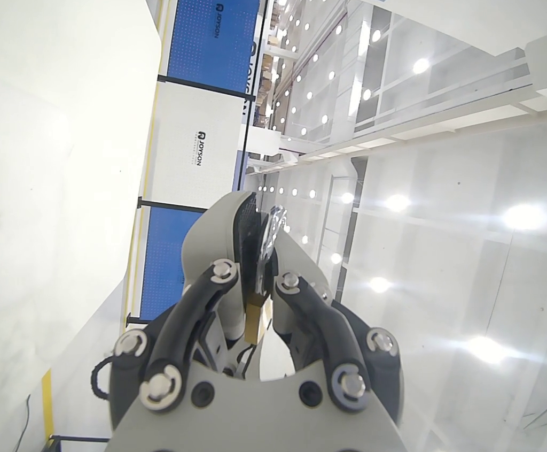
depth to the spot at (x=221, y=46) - 2.8 m
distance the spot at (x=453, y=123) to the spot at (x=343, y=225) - 4.4 m
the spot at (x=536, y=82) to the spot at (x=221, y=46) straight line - 3.9 m
